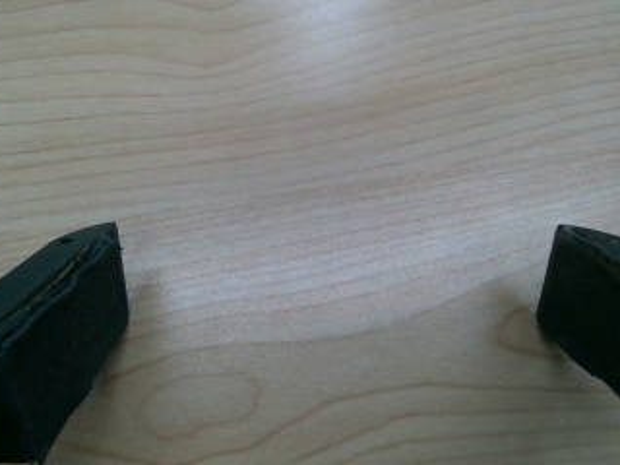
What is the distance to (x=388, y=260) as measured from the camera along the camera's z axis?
10.8 centimetres

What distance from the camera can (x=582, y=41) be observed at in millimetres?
141

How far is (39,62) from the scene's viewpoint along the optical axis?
0.131m

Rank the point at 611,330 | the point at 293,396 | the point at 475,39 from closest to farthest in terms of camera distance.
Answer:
1. the point at 611,330
2. the point at 293,396
3. the point at 475,39

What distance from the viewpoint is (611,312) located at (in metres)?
0.073

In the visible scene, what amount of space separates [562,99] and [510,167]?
32 mm

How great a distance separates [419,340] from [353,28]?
102 millimetres

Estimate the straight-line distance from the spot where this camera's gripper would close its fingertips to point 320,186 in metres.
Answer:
0.020

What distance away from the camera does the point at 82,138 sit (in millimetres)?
120

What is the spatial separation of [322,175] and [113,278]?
0.061 metres

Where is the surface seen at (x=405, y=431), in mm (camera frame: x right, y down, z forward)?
(21, 43, 92)

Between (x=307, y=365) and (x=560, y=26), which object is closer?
(x=307, y=365)

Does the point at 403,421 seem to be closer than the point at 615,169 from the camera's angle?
Yes

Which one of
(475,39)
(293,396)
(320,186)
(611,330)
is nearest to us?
(611,330)

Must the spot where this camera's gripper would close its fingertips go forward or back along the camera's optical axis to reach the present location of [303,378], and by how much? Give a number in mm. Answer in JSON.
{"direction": "back", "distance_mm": 18}

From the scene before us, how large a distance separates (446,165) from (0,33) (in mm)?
152

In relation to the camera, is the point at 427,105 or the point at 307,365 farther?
the point at 427,105

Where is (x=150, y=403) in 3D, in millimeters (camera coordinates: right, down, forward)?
(-36, 38, 92)

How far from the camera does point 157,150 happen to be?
0.391 ft

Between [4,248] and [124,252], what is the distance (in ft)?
0.106

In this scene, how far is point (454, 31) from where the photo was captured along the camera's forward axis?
0.463ft

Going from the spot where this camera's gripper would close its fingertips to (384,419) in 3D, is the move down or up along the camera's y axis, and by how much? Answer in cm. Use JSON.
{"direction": "down", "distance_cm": 3.3}

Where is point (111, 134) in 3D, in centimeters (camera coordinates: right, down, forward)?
(-5.9, -2.9, 12.1)

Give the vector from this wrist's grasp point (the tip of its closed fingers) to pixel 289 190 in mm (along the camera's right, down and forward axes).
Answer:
(-9, -19, 1)

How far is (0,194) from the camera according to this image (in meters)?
0.112

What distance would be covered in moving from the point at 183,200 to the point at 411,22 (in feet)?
0.318

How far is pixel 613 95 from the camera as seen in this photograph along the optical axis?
132 mm
